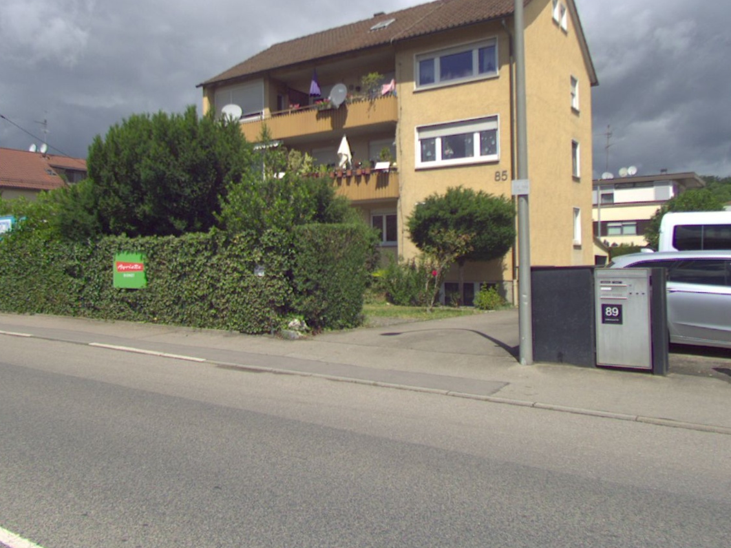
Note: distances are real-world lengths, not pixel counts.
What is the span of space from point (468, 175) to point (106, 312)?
1301 cm

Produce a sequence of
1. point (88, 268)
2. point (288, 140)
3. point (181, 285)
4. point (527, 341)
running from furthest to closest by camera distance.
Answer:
1. point (288, 140)
2. point (88, 268)
3. point (181, 285)
4. point (527, 341)

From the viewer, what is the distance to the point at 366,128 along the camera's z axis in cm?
2509

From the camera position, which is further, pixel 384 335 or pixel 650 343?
pixel 384 335

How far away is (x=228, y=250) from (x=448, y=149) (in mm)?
12742

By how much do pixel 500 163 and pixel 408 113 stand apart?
399 centimetres

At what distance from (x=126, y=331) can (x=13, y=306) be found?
6162mm

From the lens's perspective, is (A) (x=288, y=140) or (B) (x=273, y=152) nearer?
(B) (x=273, y=152)

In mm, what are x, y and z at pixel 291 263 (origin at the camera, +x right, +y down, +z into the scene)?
(-1402, -198, 12090)

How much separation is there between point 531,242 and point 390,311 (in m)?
6.95

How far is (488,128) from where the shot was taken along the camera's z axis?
22.2 m

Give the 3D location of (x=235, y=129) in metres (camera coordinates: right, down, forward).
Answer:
(-2.95, -3.18, 14.30)

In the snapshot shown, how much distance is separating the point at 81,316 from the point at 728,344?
13005mm

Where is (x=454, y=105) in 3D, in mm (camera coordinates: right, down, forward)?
(3073, -5730, 22584)

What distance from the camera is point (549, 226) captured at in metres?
24.0

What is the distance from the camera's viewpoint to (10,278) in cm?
1655

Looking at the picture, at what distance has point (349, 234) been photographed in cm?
1305

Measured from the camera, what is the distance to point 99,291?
48.1 feet

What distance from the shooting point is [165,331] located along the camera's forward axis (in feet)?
42.0

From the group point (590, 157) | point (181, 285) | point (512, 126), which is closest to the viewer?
point (181, 285)

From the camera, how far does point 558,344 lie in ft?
29.6

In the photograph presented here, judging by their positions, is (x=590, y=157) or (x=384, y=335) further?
(x=590, y=157)

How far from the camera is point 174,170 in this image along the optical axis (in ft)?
43.6
